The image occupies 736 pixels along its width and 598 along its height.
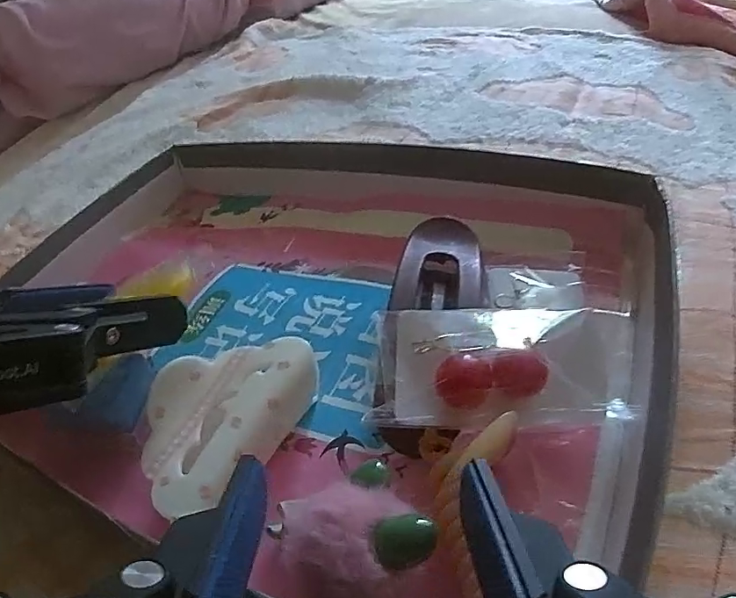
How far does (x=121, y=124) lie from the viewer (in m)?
0.498

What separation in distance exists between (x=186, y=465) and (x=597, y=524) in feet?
0.407

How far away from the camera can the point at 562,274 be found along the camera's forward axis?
215mm

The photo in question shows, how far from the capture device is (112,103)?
24.32 inches

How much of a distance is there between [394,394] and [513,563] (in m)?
0.092

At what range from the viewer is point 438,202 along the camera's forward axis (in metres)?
0.282

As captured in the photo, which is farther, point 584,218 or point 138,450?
point 584,218

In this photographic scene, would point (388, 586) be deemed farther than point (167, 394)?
No

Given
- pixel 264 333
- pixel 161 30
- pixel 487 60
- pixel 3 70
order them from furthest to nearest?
pixel 161 30
pixel 3 70
pixel 487 60
pixel 264 333

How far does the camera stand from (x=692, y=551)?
12.9 centimetres

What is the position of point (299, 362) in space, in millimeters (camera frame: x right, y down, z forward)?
(-23, 21, 176)

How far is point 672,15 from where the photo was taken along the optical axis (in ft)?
1.689

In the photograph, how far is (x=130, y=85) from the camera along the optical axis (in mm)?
675

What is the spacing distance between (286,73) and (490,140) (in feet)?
1.007

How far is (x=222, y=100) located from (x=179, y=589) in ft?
1.749

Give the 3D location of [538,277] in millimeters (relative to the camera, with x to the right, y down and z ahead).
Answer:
(70, -10, 213)

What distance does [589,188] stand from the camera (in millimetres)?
245

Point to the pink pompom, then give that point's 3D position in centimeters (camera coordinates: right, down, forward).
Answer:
(345, 536), at (-0.5, 5.5, 11.7)
